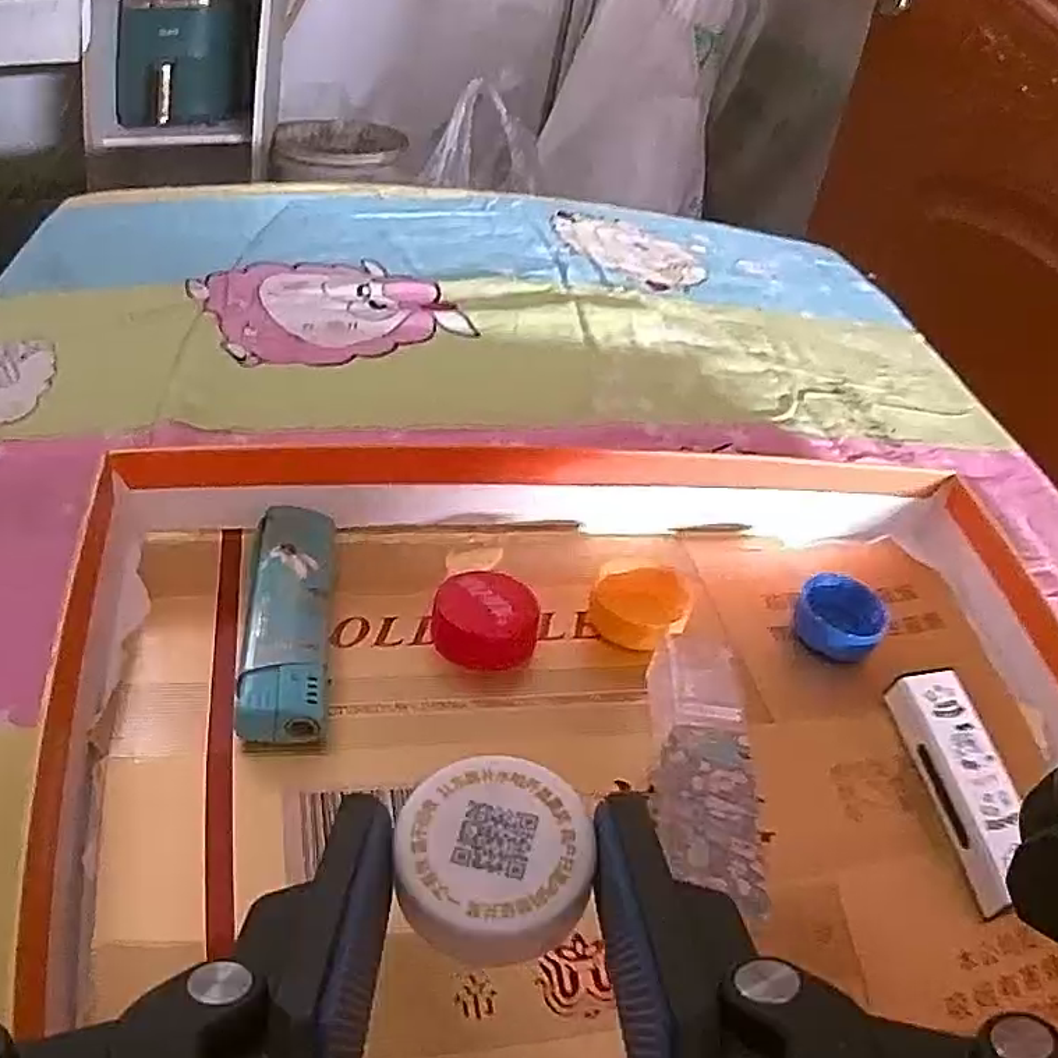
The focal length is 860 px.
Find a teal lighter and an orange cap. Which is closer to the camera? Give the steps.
Teal lighter: at (286, 646), depth: about 21.2 cm
Orange cap: at (641, 604), depth: about 24.7 cm
Compare the depths: 21.2 < 24.7
Closer: teal lighter
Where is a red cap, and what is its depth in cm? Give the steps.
Location: (485, 618)
Edge pixels: (429, 617), (542, 624)
Apparent span = sqrt((542 - 429)^2 + (624 - 617)^2) = 113 px
Real span: about 3.1 cm
Depth = focal length * real span / apparent span = 860 * 3.1 / 113 = 23.6 cm
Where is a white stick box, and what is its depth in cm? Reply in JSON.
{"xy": [959, 768], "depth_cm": 21.6}
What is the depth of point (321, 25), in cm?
153.4
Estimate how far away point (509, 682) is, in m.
0.231
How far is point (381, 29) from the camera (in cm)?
157.8
